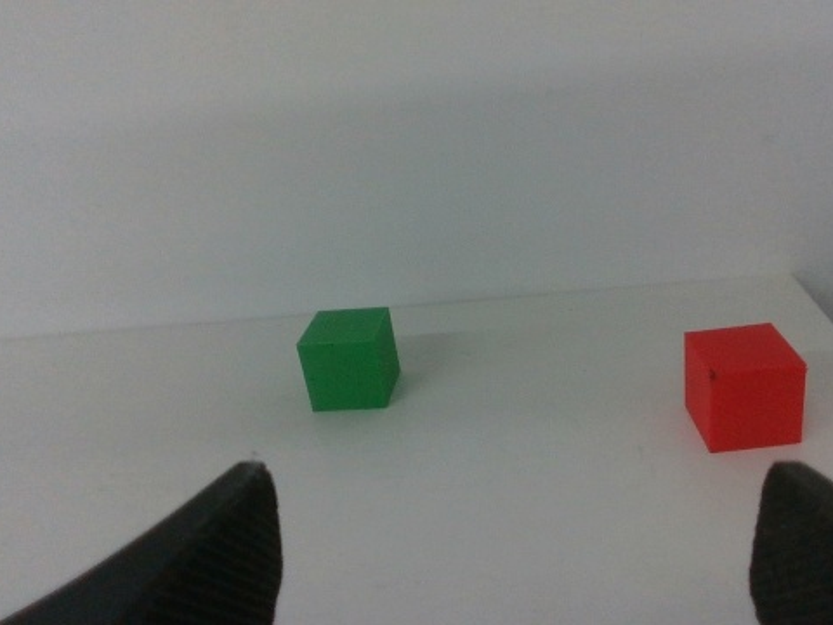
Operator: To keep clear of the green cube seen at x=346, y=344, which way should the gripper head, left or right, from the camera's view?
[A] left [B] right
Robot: B
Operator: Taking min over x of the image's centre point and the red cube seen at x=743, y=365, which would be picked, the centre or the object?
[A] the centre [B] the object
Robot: A
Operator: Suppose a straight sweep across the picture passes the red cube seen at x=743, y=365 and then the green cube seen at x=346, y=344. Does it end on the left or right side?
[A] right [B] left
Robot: B
